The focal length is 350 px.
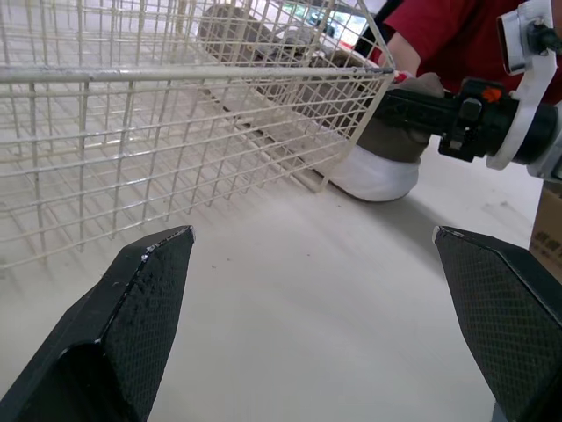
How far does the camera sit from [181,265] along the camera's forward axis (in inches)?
3.55

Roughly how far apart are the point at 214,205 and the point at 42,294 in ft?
0.340

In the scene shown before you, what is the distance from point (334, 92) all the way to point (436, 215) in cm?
16.2

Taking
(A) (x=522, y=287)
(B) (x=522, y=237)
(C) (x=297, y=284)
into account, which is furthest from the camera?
(B) (x=522, y=237)

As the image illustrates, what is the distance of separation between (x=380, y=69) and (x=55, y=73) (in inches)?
6.54

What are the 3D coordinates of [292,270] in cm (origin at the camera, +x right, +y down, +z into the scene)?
(0.5, 3.6, 20.4)

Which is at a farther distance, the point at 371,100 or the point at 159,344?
the point at 371,100

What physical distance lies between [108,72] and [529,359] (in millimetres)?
127

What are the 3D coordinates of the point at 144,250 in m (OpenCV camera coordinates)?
(-0.030, 0.009, 0.074)

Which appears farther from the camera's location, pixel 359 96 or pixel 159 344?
pixel 359 96

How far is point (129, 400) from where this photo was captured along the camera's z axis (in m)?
0.062

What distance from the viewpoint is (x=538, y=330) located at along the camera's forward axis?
0.061 m

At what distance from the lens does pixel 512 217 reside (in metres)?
0.381

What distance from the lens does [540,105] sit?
236mm

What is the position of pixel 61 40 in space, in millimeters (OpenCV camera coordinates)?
(-171, -128, 261)

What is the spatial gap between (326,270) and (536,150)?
0.561 ft

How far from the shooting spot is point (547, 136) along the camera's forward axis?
0.234 metres

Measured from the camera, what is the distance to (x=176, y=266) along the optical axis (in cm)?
8.6

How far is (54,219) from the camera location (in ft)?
0.558

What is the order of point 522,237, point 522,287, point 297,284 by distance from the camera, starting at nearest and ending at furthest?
1. point 522,287
2. point 297,284
3. point 522,237

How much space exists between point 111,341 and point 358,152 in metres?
0.238

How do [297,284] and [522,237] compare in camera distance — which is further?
[522,237]

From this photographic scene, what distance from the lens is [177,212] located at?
0.658 ft
